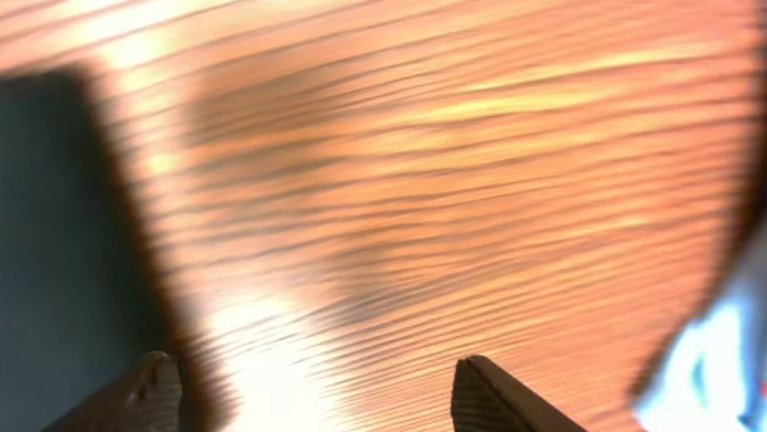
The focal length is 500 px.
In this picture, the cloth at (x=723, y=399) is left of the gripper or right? right
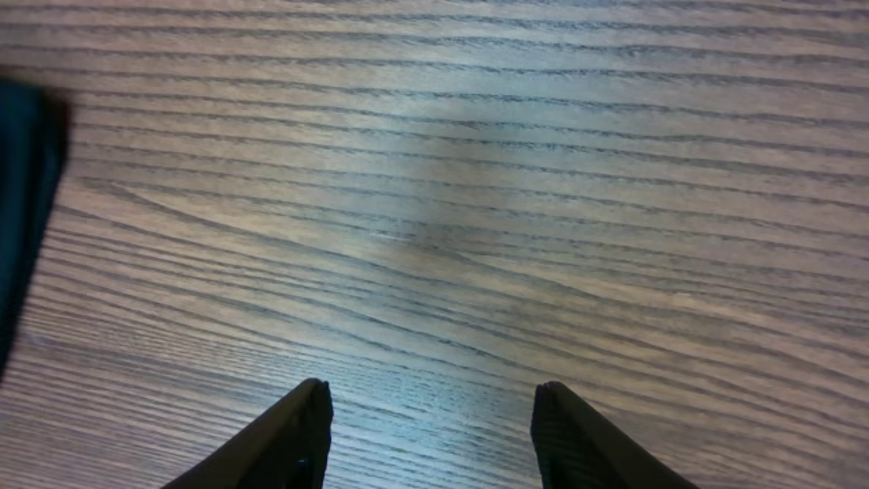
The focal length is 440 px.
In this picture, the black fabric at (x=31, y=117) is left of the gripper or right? left
